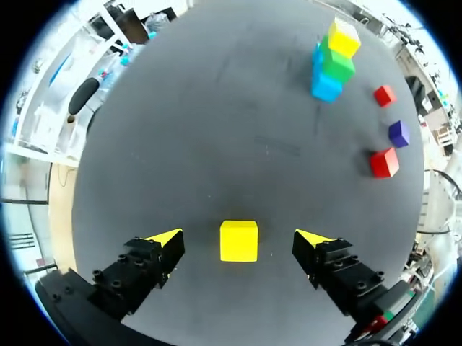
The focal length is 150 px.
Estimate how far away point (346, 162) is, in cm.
14.4
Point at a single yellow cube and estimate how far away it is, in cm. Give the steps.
Pixel: (238, 241)
Endpoints: (219, 241), (258, 241)
Span in pixels = 258 - 219 = 39 px
Actual span ≈ 3.0 cm
Depth = focal length × actual span / span in pixels = 150 × 3.0 / 39 = 11.5 cm
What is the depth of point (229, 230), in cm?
11.4
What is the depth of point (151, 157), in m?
0.153
